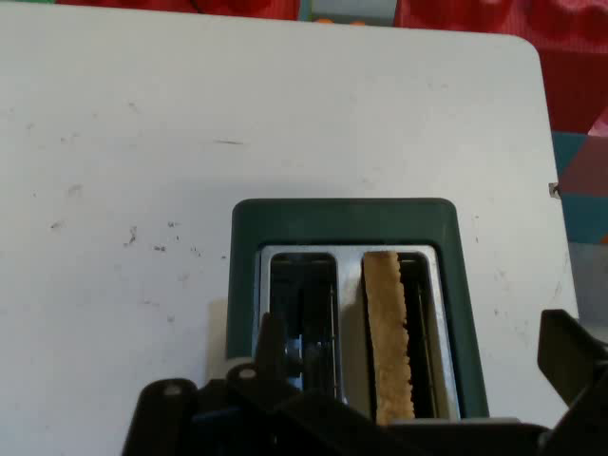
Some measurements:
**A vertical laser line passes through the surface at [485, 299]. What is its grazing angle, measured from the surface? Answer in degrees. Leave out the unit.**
90

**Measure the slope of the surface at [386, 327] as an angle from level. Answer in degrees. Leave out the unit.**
15

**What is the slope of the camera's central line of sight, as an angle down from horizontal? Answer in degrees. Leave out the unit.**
60

